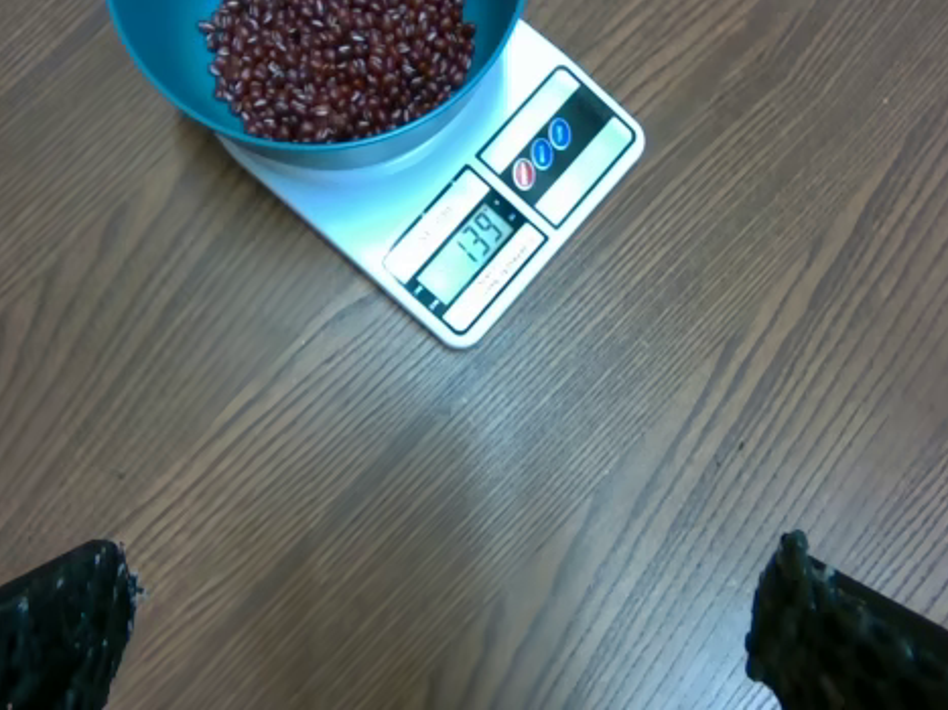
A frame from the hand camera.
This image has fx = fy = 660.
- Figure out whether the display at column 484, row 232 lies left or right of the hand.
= right
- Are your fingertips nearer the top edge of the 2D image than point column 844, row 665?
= Yes.
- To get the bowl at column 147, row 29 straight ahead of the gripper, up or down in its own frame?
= Up.
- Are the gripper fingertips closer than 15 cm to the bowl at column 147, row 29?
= No.
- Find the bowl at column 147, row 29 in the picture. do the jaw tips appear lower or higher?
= Lower.
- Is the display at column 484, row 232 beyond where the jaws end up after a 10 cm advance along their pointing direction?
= Yes.
